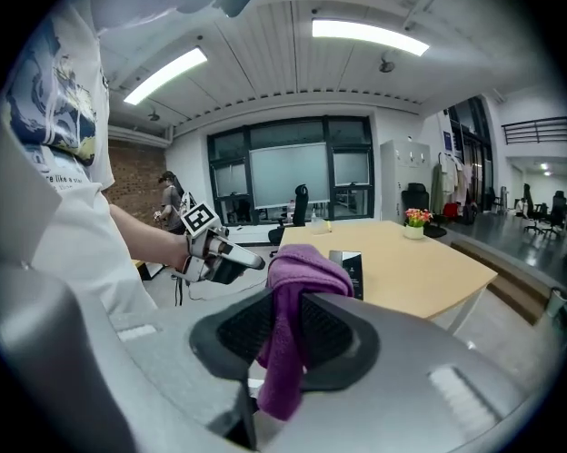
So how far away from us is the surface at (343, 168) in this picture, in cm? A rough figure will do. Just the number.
247
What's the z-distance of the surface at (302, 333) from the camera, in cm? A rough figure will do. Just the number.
10
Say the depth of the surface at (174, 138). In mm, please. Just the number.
2299
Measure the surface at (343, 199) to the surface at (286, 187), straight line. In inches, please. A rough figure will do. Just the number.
47
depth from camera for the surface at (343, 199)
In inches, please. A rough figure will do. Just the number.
105
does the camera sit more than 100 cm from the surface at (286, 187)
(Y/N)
Y
